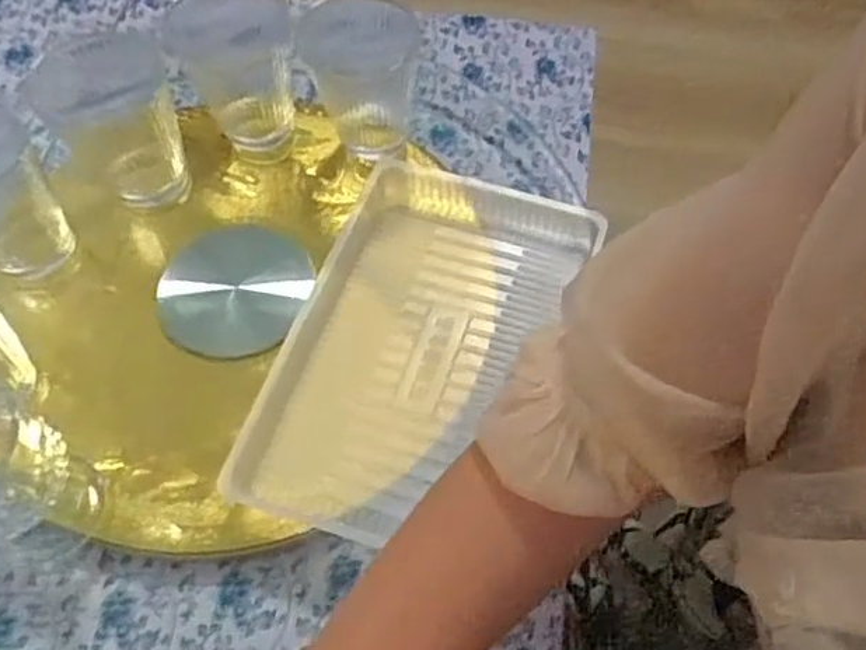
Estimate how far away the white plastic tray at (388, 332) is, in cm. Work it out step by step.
Edges: (501, 185), (310, 526)
Physical span ≈ 23.1 cm
Span in the image = √((501 − 310)² + (526 − 185)²) = 391 px
Focal length ≈ 790 px
Distance = focal length × physical span / span in the image = 790 × 23.1 / 391 = 46.7 cm
